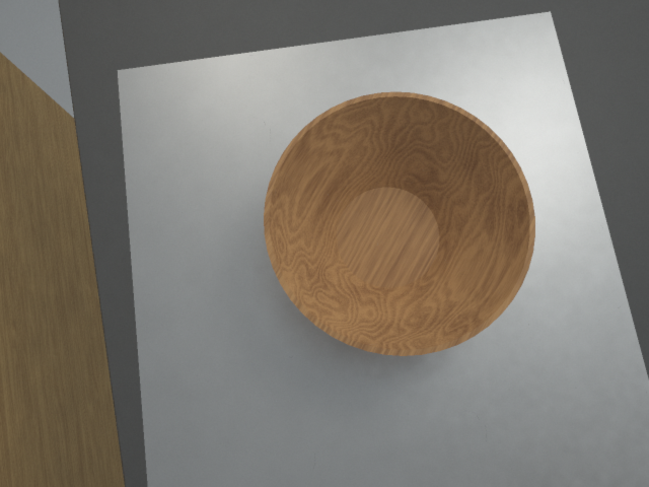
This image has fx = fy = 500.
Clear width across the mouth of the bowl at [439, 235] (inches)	8.1
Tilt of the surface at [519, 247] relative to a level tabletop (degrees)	61
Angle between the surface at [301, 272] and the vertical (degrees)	36
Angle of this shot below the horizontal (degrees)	79
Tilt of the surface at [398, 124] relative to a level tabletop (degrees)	54
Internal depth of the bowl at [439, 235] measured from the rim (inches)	2.9
